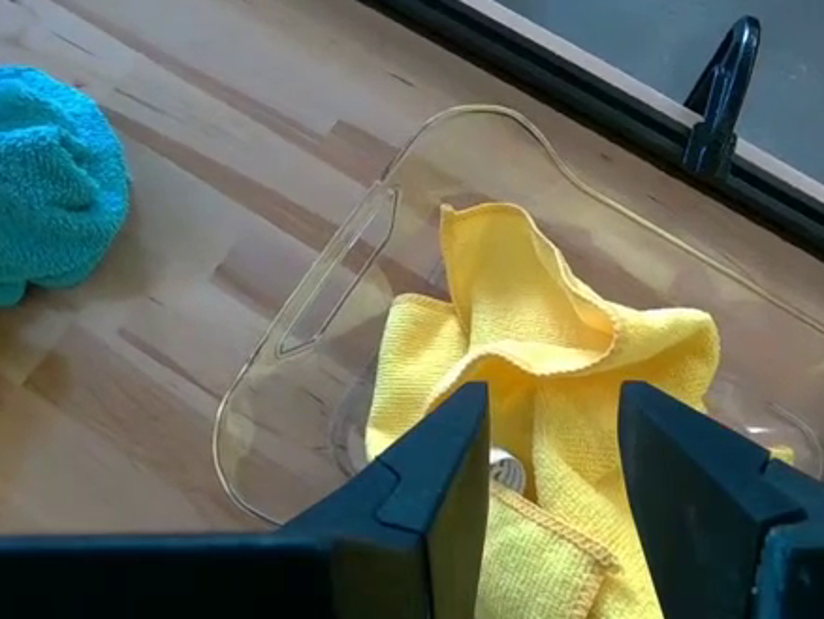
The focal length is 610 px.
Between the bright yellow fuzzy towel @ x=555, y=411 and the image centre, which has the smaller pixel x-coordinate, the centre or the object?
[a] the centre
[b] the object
a

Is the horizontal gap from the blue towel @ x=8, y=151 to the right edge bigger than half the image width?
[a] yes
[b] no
a

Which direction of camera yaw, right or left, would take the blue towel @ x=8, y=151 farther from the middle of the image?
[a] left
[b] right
b

